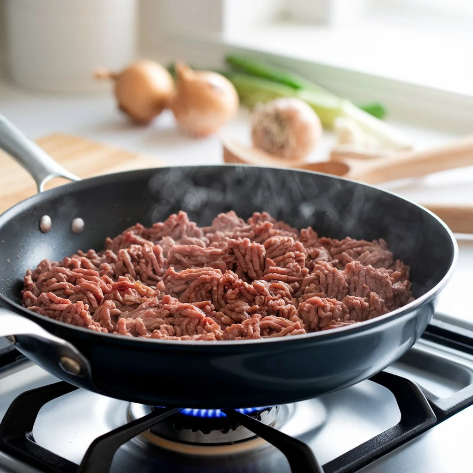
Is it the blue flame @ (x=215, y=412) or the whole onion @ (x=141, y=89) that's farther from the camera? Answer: whole onion
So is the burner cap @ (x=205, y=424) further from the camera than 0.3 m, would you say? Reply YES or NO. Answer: YES
